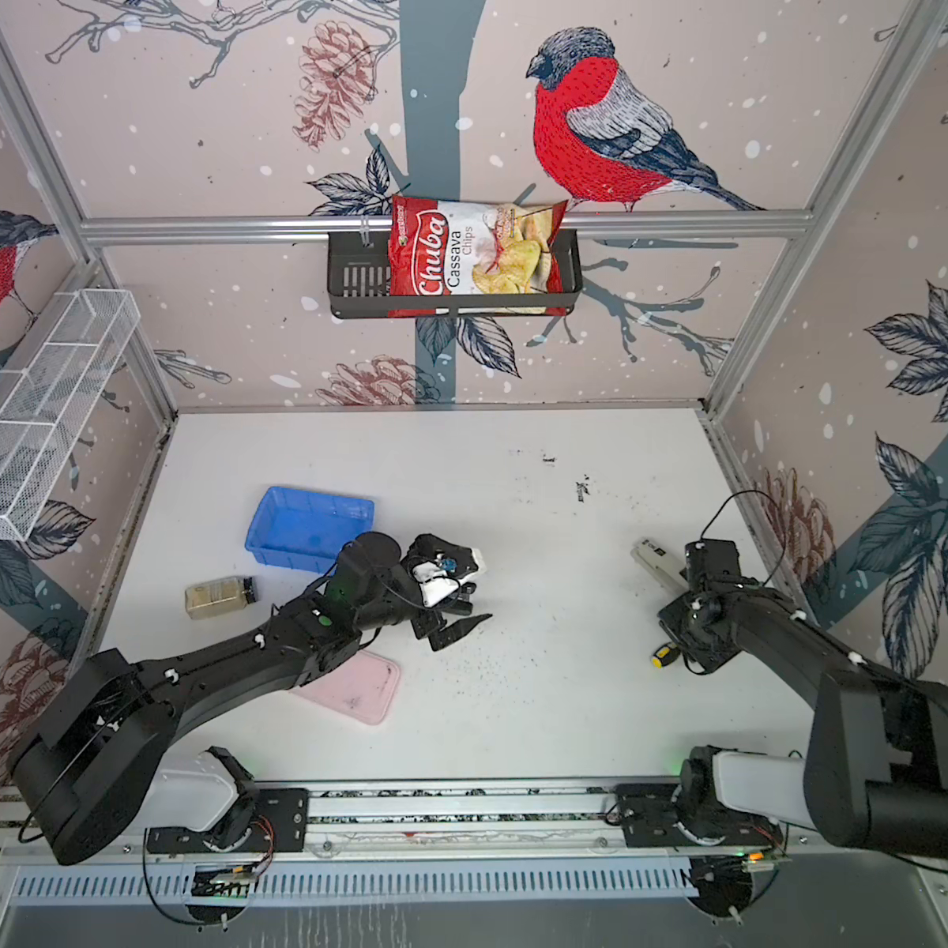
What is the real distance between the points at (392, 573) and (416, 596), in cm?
8.0
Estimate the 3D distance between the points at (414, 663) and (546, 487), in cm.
42.7
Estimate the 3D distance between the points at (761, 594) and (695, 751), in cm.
21.3
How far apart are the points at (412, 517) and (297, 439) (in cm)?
34.9
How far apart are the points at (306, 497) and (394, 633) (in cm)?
37.3
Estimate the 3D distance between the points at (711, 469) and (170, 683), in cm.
105.1
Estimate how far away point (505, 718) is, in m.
0.835
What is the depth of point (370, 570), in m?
0.621
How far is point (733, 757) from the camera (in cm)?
63.2
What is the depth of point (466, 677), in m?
0.871
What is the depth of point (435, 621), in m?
0.702
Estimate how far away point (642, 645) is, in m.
0.894
